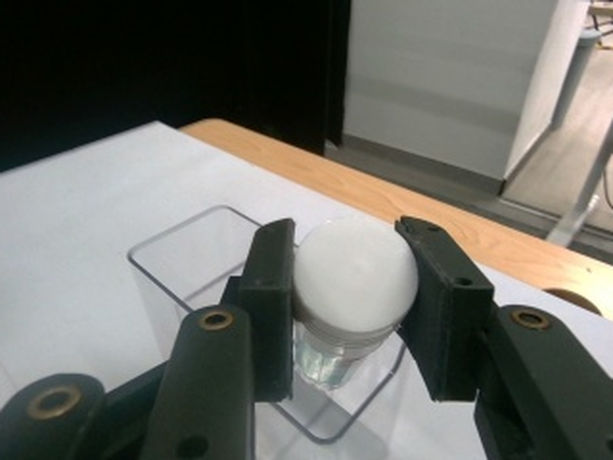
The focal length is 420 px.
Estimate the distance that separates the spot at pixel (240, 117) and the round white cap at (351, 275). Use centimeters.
In the real scene, the spot at pixel (240, 117) and the round white cap at (351, 275) are separated by 140.5 centimeters, point to point.
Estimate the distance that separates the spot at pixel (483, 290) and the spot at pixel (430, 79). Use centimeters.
In the real scene, the spot at pixel (483, 290) and the spot at pixel (430, 79) are separated by 169.1 centimeters, point to point.
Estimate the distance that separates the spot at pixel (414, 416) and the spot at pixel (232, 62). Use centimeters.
In the real scene, the spot at pixel (414, 416) and the spot at pixel (232, 62) are separated by 127.3 centimeters, point to point.
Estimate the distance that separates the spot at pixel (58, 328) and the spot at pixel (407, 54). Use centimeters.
In the real scene, the spot at pixel (58, 328) and the spot at pixel (407, 54) are separated by 161.3 centimeters, point to point.
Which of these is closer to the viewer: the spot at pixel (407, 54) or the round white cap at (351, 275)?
Of the round white cap at (351, 275) and the spot at pixel (407, 54), the one nearer the lens is the round white cap at (351, 275).
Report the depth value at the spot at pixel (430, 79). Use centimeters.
The camera sees the spot at pixel (430, 79) at a depth of 159.5 centimeters.
